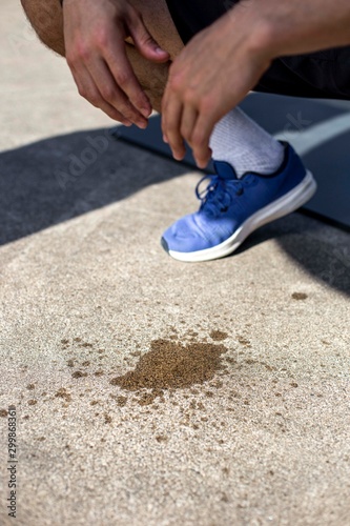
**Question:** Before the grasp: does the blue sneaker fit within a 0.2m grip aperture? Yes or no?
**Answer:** Yes.

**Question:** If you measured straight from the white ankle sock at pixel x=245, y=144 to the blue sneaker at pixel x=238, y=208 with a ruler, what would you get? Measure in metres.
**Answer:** Around 0.09m.

